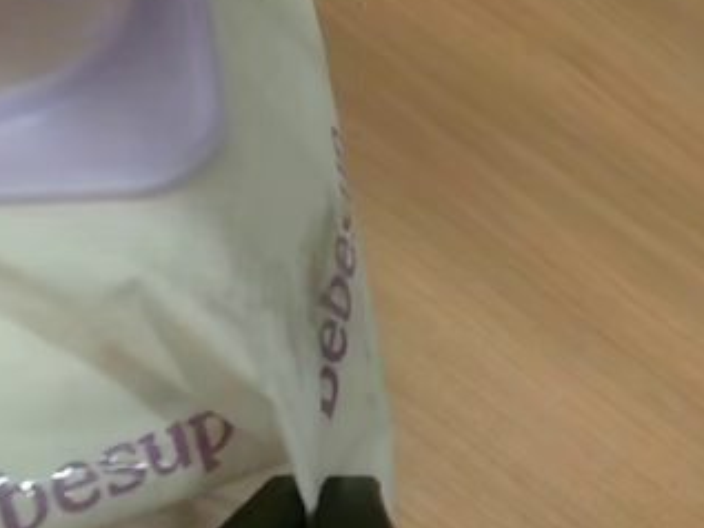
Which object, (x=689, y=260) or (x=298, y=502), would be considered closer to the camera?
(x=298, y=502)

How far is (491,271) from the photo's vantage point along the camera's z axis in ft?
0.790

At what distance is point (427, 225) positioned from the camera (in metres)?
0.241

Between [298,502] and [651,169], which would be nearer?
[298,502]

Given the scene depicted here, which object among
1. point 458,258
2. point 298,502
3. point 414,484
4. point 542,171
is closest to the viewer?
point 298,502

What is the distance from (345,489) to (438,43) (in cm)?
19.9

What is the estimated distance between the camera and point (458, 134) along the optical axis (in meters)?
0.265

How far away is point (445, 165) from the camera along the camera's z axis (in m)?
0.256

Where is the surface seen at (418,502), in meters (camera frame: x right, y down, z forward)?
(0.015, 0.055, 0.197)

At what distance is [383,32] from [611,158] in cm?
8.6

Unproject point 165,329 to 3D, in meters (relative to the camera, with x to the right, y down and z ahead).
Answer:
(-0.025, 0.009, 0.117)

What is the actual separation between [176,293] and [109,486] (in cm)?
2.7

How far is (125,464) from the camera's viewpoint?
0.384 feet

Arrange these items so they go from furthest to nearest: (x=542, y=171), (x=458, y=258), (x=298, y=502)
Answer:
1. (x=542, y=171)
2. (x=458, y=258)
3. (x=298, y=502)

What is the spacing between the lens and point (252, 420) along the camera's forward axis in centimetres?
11.9

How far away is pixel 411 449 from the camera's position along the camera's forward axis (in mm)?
204

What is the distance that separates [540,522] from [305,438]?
10.8 cm

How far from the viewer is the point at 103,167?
11.7cm

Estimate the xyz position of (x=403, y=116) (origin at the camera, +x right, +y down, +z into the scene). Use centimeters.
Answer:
(1.6, -4.4, 26.1)

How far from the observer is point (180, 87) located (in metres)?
0.126

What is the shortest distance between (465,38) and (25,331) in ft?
0.692

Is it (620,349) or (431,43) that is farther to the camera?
(431,43)
